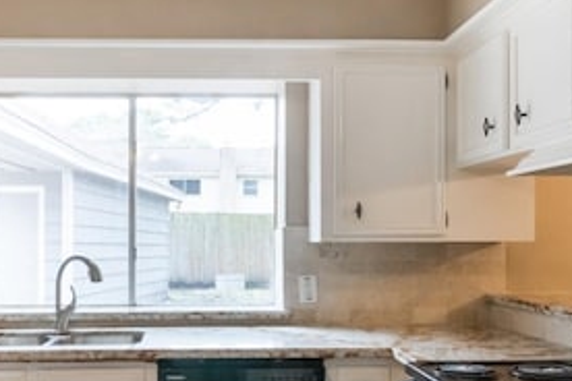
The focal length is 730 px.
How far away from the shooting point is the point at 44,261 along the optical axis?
3.51m

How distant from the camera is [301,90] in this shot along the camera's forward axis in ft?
11.3

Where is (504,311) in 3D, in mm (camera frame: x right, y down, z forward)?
(945, 535, 3240)

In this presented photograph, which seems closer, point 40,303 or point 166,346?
point 166,346

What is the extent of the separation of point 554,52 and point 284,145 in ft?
4.45

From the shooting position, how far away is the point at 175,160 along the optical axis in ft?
11.8

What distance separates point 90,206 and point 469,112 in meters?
1.83

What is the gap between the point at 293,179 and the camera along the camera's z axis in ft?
11.2

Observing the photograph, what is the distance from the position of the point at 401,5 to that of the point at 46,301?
2.12m

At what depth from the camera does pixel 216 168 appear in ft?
11.8

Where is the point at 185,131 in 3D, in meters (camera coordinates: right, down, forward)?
(-0.50, -0.29, 3.61)

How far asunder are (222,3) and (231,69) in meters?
0.27

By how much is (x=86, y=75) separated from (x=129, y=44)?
0.76 feet

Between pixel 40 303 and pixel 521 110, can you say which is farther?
pixel 40 303

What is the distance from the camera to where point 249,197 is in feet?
11.9

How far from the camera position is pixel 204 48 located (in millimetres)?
3144

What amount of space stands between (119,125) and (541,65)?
198 cm

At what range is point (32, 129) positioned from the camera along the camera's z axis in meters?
3.51

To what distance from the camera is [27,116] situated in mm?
3496

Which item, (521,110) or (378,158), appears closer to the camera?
(521,110)

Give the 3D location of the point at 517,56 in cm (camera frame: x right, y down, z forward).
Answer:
(79, -45, 265)
